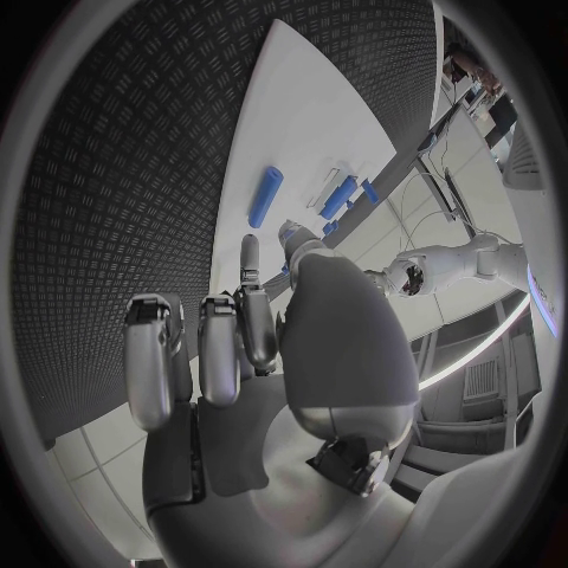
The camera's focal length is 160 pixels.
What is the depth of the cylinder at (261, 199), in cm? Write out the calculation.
Physical span ≈ 5.0 cm
Edges: (250, 225), (276, 168)
Span in pixels = sqrt((276 - 250)^2 + (225 - 168)^2) = 63 px
Distance from the camera = focal length * physical span / span in pixels = 160 * 5.0 / 63 = 12.7 cm
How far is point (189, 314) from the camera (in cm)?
25.1
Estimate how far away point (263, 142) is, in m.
0.092
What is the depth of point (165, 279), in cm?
13.9
